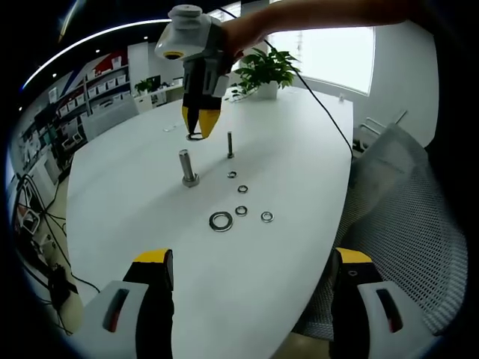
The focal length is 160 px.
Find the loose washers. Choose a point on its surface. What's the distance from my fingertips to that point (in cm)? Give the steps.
Where the fingertips would meet: pixel (251, 257), depth ~ 11.6 cm
Loose washers: pixel (220, 221), depth ~ 22.6 cm
Ahead = object depth - fingertip depth = 22.6 - 11.6 = 11.0 cm
Right of the fingertips ~ -4.3 cm
Down from the fingertips ~ -0.2 cm
Straight-line distance = sqrt(ahead**2 + right**2 + down**2) = sqrt(11.0**2 + (-4.3)**2 + (-0.2)**2) = 11.8 cm
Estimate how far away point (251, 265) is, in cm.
17.5
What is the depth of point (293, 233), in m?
0.21
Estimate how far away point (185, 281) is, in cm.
15.3
